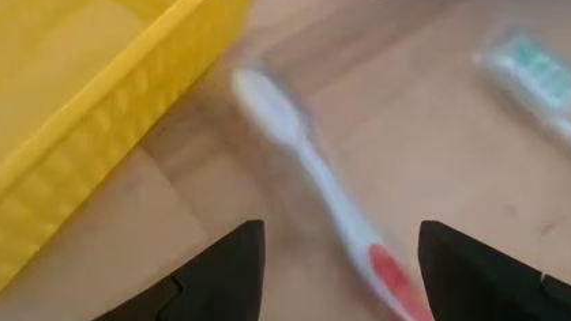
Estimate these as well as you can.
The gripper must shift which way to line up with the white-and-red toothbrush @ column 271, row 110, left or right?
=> Left
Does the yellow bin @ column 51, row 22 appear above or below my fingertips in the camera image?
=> Above
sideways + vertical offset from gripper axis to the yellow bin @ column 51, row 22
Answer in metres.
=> Left by 0.102 metres, up by 0.051 metres
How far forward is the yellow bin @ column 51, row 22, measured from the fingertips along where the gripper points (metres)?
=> 0.069 metres
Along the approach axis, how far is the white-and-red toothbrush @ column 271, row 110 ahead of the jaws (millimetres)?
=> 60 millimetres
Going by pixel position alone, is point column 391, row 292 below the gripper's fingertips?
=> Yes
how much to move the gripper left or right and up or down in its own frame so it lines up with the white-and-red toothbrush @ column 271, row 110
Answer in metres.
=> Left by 0.022 metres, up by 0.020 metres
